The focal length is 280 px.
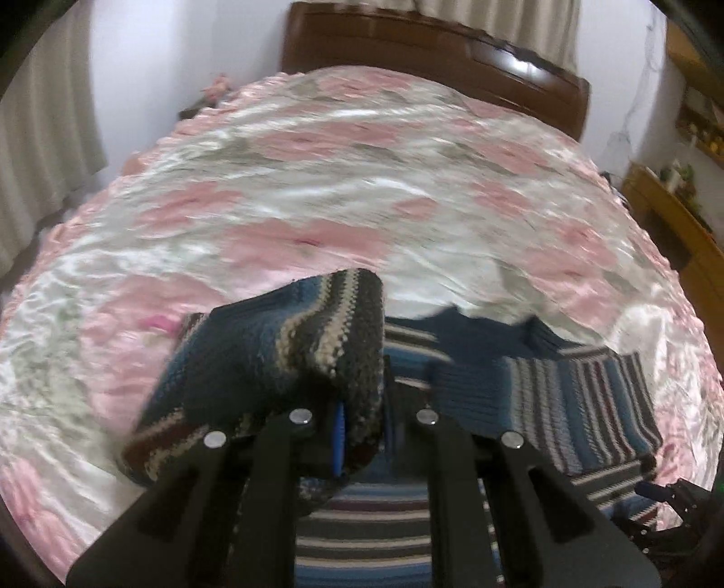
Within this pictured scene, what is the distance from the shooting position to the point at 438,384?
0.244 metres

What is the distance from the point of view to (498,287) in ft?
1.160

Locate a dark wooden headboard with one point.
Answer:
(430, 50)

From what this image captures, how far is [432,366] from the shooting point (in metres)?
0.257

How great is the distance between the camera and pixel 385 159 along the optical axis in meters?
0.542

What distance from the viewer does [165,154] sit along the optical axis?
1.439ft

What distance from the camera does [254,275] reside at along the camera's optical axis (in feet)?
0.958

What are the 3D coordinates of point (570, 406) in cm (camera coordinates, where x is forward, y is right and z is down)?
(23.7, 23.7, 12.5)

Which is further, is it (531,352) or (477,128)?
(477,128)

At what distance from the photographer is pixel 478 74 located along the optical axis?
3.249 ft

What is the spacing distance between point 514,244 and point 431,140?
1.400 ft

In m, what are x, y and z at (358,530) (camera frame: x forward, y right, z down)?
(0.148, -0.004, 0.166)

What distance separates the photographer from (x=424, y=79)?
3.124 ft

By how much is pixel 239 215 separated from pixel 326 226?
130mm

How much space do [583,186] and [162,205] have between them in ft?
4.018

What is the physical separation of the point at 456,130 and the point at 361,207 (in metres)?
0.638

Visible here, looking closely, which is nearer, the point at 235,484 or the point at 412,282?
the point at 235,484

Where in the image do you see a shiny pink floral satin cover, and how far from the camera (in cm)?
(362, 181), 46.2 cm

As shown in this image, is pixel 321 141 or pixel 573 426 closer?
pixel 573 426
